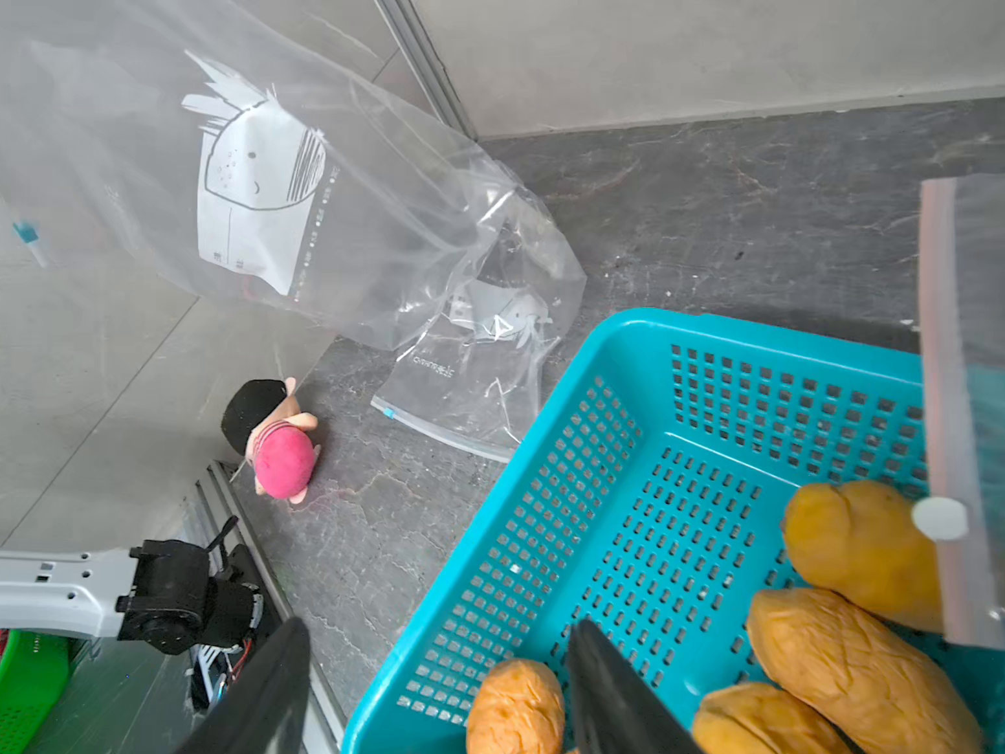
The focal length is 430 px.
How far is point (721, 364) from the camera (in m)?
0.28
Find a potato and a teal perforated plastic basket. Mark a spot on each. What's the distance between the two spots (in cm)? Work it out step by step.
Potato: at (822, 645), depth ≈ 20.9 cm
Teal perforated plastic basket: at (701, 413), depth ≈ 31.6 cm
Gap in the image plane ≈ 9.8 cm
Depth gap = 31.6 − 20.9 = 10.7 cm
Total distance = √(gap in the image plane² + depth gap²) = √(9.8² + 10.7²) = 14.5 cm
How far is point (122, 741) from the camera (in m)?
0.53
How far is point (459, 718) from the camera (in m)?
0.32
